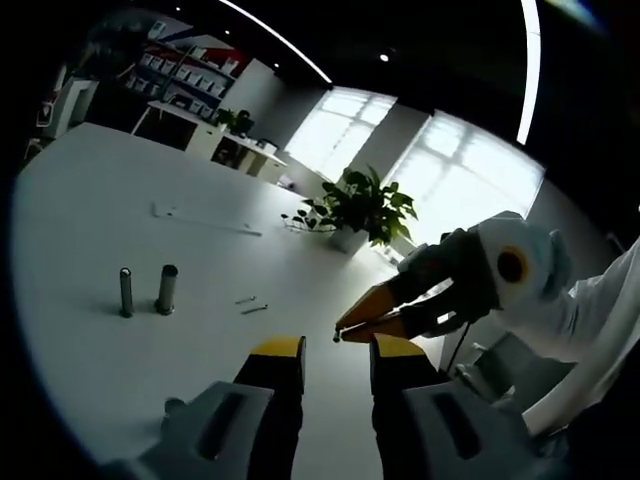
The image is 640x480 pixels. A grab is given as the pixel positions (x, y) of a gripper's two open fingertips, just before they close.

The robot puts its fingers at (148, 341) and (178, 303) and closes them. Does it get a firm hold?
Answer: No

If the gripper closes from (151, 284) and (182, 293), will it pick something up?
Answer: Yes

